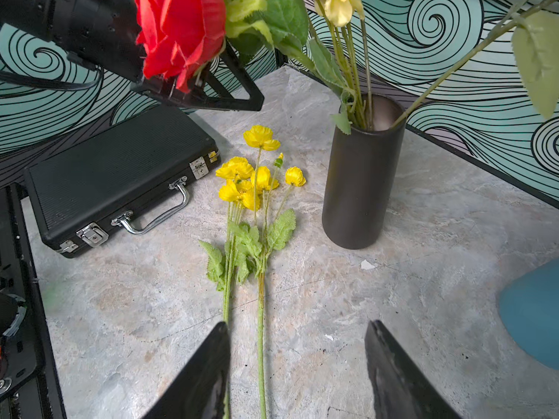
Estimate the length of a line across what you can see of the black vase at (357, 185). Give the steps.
Real size ≈ 21.4 cm
Edge pixels: (344, 247), (377, 95)
Size in the image = √((377 − 344)² + (247 − 95)²) = 156 px
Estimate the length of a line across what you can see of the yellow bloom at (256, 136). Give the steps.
Real size ≈ 6.7 cm
Edge pixels: (243, 133), (279, 142)
Size in the image = √((279 − 243)² + (142 − 133)²) = 37 px
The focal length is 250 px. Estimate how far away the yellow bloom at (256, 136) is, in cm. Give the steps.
Depth = focal length × real size ÷ size in the image = 250 × 6.7 ÷ 37 = 45.3 cm
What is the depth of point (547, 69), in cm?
13.8
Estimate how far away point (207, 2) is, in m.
0.14
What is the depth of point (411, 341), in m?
0.33
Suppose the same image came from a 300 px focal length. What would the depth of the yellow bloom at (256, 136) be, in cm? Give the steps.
Depth = focal length × real size ÷ size in the image = 300 × 6.7 ÷ 37 = 54.3 cm
